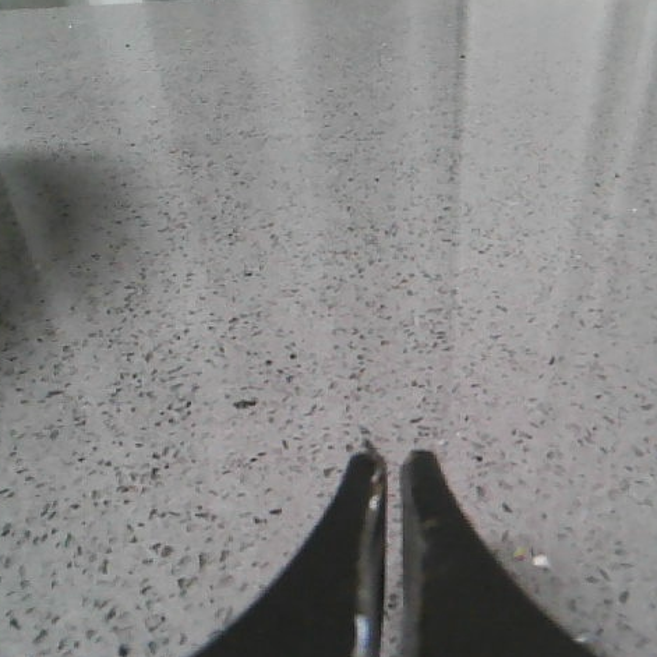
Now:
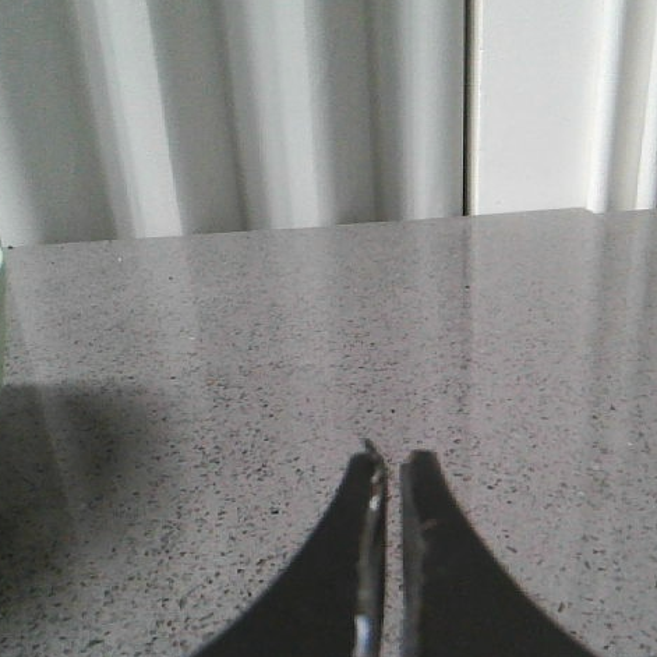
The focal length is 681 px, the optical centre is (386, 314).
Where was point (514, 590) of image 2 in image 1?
on the gripper
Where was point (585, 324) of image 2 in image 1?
[592, 94]
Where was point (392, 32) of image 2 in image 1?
out of view
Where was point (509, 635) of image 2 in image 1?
on the gripper
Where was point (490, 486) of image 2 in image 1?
[481, 250]
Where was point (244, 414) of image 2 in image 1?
[213, 182]
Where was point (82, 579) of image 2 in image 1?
[40, 335]
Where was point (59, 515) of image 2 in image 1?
[12, 275]
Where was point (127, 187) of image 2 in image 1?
out of view
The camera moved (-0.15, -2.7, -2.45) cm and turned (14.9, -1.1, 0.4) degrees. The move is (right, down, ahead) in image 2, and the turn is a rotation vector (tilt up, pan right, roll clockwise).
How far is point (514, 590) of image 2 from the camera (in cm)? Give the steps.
Same point in image 1: it moves with the camera, so can't triangulate
Depth by eye: about 7.4 cm
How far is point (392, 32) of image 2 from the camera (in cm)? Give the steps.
Same point in image 1: out of view, so can't triangulate
Depth by eye: about 63.0 cm
